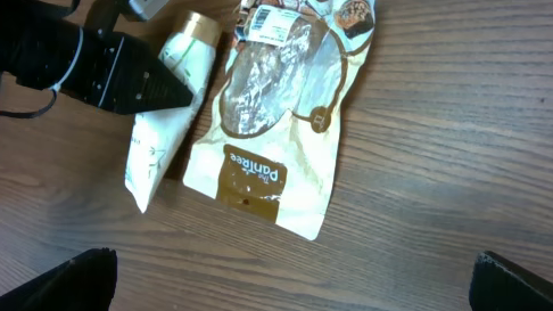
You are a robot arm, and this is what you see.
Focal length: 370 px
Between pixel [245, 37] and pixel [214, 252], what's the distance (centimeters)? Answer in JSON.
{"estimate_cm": 22.7}

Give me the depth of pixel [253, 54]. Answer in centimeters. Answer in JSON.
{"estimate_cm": 35.8}

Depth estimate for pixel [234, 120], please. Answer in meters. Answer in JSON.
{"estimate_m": 0.372}

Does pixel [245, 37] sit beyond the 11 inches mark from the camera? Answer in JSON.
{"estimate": true}

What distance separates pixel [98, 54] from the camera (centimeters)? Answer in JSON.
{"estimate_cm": 30.6}

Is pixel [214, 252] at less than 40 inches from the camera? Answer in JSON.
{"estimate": true}

